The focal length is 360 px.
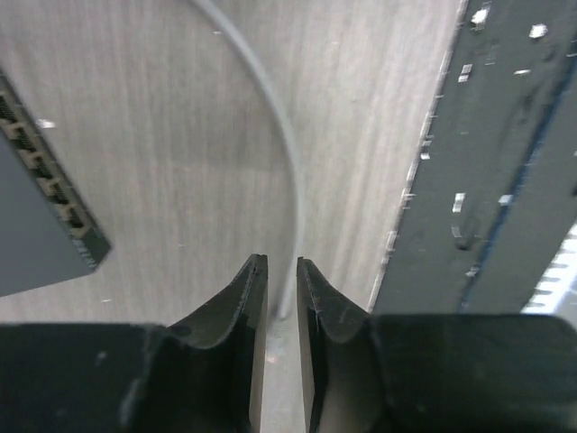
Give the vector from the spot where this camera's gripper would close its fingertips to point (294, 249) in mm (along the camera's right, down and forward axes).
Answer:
(6, 0, 65)

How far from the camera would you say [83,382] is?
0.03 m

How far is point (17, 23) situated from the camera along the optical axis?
0.15 m

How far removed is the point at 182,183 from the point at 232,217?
0.03m

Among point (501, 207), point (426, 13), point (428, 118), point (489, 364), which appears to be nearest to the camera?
point (489, 364)

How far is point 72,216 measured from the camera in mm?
182

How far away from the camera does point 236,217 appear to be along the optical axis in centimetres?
20.3

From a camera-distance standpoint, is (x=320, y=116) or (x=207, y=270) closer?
(x=320, y=116)

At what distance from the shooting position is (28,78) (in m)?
0.16

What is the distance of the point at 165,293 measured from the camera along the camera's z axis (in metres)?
0.23

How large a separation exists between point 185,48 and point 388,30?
0.09 m

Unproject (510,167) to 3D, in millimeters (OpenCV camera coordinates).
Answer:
(122, -28, 193)

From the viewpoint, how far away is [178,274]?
0.22m

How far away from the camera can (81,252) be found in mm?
182

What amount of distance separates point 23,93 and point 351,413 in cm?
20.0

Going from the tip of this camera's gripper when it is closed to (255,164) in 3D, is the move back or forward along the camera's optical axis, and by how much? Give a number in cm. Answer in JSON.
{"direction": "forward", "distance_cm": 3.9}

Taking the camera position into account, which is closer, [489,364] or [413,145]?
[489,364]

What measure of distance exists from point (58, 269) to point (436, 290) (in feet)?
0.74

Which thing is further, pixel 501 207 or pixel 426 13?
pixel 501 207

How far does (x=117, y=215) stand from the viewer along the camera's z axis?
0.654 ft

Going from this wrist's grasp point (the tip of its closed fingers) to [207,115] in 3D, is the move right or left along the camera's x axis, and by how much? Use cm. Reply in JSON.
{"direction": "left", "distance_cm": 3.7}

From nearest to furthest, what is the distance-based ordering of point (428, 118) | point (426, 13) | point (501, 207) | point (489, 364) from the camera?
point (489, 364) → point (426, 13) → point (428, 118) → point (501, 207)

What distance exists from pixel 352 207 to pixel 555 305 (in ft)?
0.55

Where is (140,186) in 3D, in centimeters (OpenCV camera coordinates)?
(-8.1, -1.7, 19.1)

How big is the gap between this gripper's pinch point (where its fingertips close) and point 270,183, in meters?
0.06

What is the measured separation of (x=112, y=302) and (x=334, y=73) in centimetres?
19.5

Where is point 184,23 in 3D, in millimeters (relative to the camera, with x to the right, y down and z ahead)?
(-46, -86, 155)
